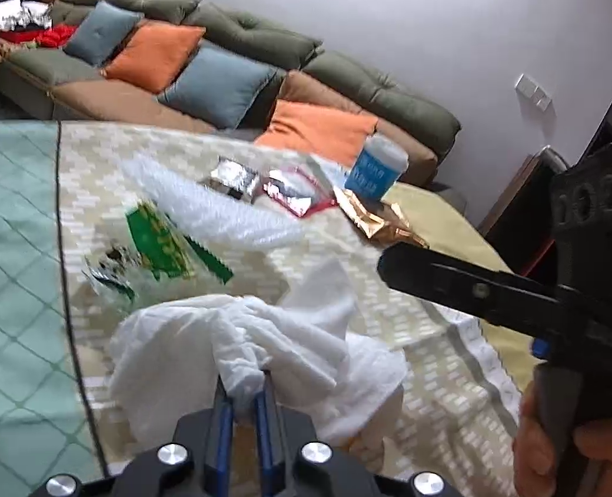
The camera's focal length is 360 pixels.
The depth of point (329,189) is 0.40 meters.
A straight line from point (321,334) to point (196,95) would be 1.46 meters long.
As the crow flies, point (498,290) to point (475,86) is 1.66 meters.
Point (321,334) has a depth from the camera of 0.14 meters.
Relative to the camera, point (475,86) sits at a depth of 1.40 meters.
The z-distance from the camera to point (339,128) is 1.27 meters.
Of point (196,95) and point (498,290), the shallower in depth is point (498,290).
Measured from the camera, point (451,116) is 1.38 meters away.
